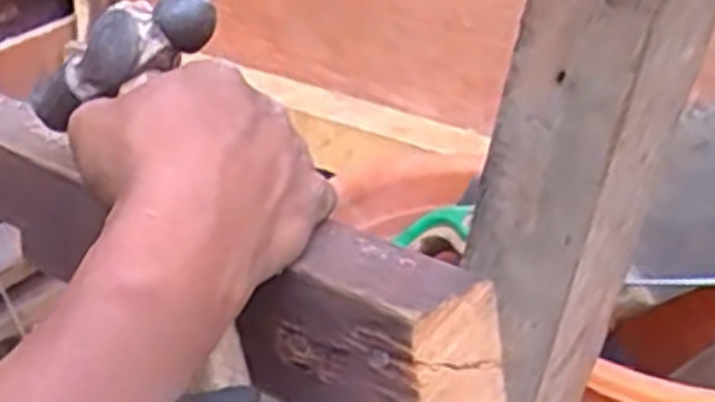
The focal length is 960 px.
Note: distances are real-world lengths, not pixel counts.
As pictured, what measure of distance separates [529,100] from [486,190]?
0.133 feet

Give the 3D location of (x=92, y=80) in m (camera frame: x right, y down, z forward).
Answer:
(-0.114, -0.052, 0.410)

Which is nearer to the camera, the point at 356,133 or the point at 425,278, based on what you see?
the point at 425,278

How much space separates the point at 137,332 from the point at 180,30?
156 mm

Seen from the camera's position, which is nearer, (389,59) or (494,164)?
(494,164)

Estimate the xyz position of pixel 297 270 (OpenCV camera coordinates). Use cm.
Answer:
(-2.3, 2.7, 36.9)

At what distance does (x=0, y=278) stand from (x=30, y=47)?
198 mm

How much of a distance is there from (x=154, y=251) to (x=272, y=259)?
0.06 metres

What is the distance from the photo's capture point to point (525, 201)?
0.36 meters

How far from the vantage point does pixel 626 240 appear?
395 mm

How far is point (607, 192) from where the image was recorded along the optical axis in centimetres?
34.2

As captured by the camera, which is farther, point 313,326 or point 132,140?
point 313,326

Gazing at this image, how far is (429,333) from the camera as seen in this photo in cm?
34.9

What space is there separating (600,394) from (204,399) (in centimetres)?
19.5

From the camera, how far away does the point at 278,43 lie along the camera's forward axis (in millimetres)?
785

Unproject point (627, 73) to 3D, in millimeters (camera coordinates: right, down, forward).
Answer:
(86, -41, 318)

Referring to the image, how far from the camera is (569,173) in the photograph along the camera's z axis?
13.53 inches

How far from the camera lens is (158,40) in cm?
40.0

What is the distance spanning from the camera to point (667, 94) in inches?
13.91

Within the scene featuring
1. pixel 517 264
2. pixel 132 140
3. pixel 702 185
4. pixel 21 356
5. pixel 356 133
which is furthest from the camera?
pixel 356 133

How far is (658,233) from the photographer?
506 millimetres

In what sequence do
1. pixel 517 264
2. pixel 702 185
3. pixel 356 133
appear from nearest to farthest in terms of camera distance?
pixel 517 264 → pixel 702 185 → pixel 356 133

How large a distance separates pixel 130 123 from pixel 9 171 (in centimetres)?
15.2
